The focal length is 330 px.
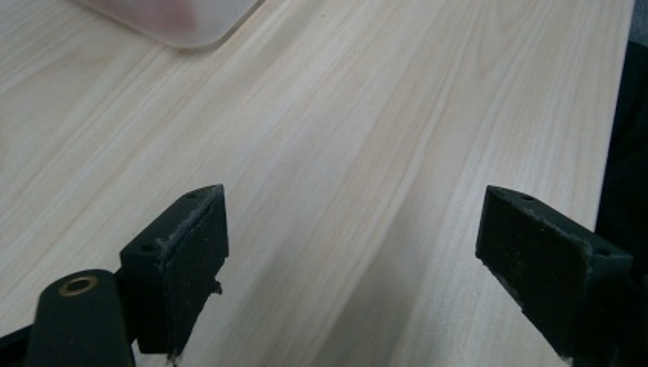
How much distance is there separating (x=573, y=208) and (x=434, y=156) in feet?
0.213

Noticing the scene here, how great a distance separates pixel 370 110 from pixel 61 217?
0.141 meters

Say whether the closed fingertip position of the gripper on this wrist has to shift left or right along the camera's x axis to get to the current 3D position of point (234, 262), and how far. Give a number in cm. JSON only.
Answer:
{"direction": "left", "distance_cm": 4.5}

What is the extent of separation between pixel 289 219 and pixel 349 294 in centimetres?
3.8

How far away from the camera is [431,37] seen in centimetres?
18.7

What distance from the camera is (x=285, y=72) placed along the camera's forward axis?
0.170 m

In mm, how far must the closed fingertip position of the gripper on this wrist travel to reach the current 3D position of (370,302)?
41

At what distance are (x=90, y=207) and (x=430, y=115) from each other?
15.7 cm

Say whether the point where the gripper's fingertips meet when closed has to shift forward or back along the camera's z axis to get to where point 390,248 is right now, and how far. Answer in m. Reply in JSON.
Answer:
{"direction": "forward", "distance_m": 0.022}

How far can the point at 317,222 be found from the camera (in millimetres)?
138

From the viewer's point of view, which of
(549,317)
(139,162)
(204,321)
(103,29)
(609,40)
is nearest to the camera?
(549,317)

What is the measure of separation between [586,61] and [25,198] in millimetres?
285

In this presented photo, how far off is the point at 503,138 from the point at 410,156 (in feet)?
0.161

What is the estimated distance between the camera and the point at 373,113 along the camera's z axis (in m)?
0.163

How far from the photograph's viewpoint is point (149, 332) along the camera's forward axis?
65 mm

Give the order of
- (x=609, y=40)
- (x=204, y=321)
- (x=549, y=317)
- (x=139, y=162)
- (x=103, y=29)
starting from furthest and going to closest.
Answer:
(x=609, y=40), (x=103, y=29), (x=139, y=162), (x=204, y=321), (x=549, y=317)

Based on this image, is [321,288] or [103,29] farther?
[103,29]

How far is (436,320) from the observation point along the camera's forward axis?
125 mm

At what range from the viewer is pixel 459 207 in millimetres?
145

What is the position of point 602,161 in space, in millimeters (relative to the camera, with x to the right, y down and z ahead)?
(134, -11, 158)

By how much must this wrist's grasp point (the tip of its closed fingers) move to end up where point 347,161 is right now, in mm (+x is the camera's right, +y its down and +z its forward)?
(1, -18, 37)

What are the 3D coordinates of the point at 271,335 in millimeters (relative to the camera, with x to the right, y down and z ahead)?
(-19, 55, 120)

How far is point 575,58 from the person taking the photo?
0.612ft

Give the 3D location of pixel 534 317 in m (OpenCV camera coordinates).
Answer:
(0.048, 0.030, 0.074)

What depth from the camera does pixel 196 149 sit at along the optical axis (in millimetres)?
149

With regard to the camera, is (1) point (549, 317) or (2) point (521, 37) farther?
(2) point (521, 37)

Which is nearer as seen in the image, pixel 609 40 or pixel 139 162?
pixel 139 162
